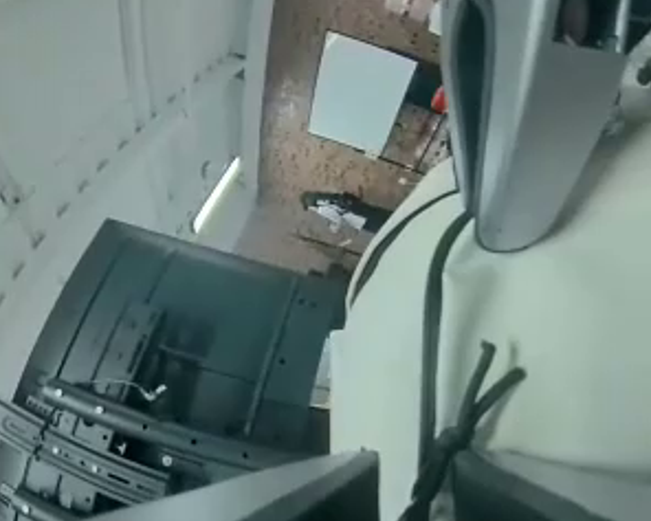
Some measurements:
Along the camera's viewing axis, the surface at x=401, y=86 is 3.84 m out.
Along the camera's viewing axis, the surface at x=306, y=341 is 0.89 m out.
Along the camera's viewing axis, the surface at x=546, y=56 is 0.08 m out.
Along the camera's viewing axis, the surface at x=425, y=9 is 3.31 m out.
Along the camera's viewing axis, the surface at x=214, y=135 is 5.13 m out.
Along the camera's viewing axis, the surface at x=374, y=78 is 3.85 m out.
